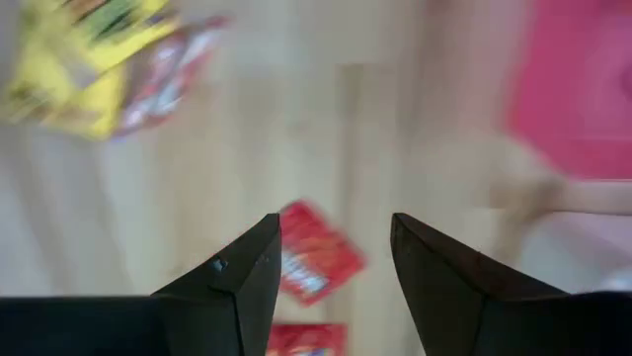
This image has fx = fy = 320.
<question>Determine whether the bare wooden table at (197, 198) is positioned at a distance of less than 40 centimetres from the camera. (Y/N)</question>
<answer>Y.</answer>
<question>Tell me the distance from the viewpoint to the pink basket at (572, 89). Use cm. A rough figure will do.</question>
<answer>23 centimetres.</answer>
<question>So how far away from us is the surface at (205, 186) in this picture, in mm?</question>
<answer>245 millimetres.</answer>
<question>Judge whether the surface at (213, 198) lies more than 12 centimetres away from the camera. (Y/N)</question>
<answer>Y.</answer>
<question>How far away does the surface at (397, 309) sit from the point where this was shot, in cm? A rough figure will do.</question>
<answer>29 centimetres.</answer>
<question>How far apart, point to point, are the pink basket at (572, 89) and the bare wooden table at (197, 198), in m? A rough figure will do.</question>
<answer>0.29 metres.</answer>
